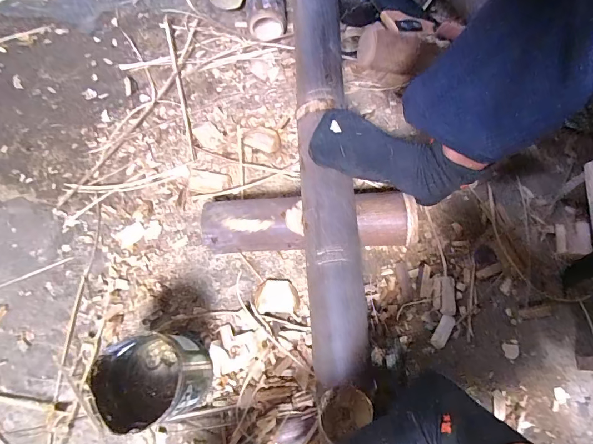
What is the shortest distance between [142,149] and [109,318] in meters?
0.274

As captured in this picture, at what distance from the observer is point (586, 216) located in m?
0.546

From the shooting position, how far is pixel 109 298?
1.871ft

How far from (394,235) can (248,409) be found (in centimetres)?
30.5

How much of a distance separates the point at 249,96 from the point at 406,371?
0.512 m

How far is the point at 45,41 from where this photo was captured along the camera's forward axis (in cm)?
73.7

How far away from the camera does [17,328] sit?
22.19 inches

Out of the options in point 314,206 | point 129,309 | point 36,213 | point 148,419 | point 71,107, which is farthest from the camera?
point 71,107

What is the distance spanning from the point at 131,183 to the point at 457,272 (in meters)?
0.527

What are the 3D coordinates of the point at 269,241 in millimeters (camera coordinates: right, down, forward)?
(-38, 28, 545)

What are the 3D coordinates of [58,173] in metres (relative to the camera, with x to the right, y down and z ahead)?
(-0.384, -0.079, 0.646)

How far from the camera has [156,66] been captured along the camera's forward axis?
70.1 centimetres

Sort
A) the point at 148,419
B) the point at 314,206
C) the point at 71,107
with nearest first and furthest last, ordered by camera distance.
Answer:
1. the point at 148,419
2. the point at 314,206
3. the point at 71,107

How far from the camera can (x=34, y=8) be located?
0.754 meters

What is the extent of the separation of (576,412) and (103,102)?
86.8cm

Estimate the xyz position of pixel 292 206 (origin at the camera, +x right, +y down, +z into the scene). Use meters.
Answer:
(-0.004, -0.023, 0.539)

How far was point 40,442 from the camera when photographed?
0.512 metres

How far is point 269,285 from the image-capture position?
0.555 meters

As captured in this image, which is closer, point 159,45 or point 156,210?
point 156,210

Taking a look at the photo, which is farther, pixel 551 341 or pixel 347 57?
pixel 347 57

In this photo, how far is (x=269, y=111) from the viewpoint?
659 millimetres

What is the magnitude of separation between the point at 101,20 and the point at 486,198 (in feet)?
2.530
